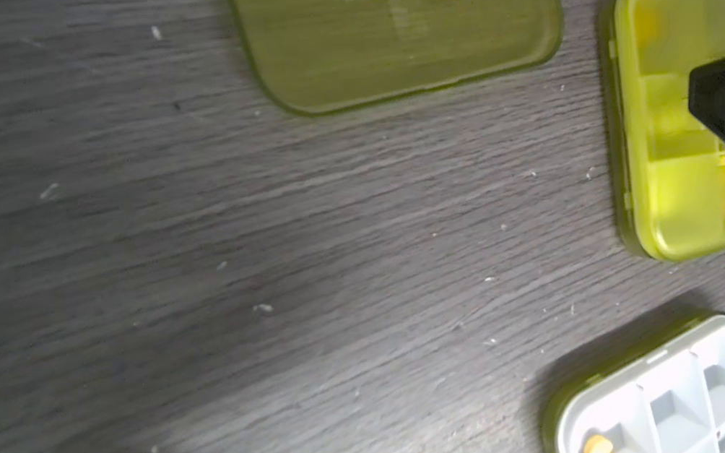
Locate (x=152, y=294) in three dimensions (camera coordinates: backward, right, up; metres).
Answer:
(-0.137, -0.049, -0.016)

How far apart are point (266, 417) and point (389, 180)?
0.232 feet

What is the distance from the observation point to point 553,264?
0.535ft

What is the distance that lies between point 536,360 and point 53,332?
0.443ft

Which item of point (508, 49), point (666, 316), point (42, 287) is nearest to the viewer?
point (42, 287)

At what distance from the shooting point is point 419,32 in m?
0.149

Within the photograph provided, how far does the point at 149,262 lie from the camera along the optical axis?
137 mm

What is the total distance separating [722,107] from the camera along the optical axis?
0.416 feet

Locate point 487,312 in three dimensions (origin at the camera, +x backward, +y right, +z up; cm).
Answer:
(-15.8, 4.3, -2.7)

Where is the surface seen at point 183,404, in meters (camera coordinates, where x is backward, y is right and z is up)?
(-0.139, -0.043, -0.043)

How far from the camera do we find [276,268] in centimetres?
14.3

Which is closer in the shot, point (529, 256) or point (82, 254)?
point (82, 254)

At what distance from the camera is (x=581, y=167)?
0.543ft

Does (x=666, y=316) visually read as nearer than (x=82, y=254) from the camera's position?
No

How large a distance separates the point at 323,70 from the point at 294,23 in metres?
0.014

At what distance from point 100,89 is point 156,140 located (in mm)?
15

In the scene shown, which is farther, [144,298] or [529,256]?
[529,256]

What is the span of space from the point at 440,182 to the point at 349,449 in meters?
0.080

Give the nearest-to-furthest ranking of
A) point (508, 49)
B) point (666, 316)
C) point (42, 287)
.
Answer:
point (42, 287) → point (508, 49) → point (666, 316)

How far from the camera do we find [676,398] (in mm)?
157

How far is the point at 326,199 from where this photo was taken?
14.6cm

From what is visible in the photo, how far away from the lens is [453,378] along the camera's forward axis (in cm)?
15.5
